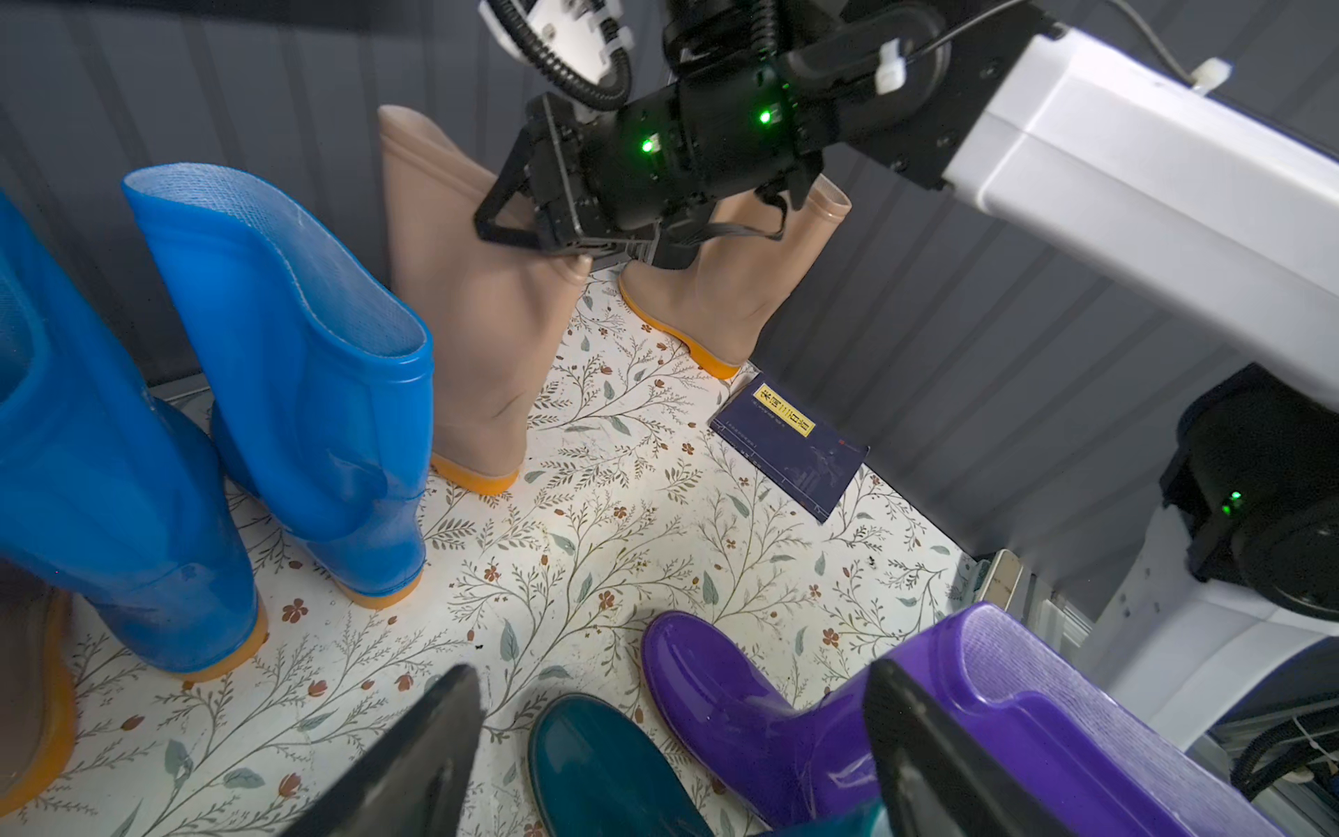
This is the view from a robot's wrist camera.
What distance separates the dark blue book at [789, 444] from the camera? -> approximately 62.6 cm
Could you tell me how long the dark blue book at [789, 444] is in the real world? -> approximately 19.0 cm
